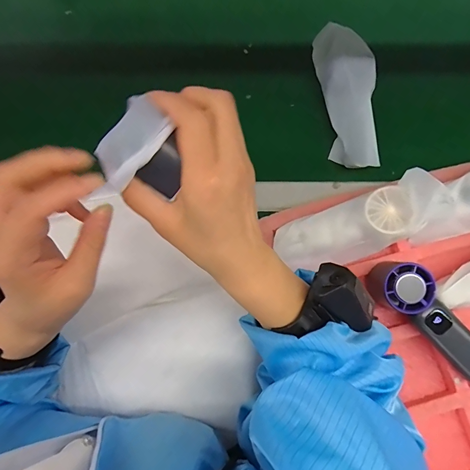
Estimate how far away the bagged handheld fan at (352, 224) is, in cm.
39.0
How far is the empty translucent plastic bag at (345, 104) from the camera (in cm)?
45.9
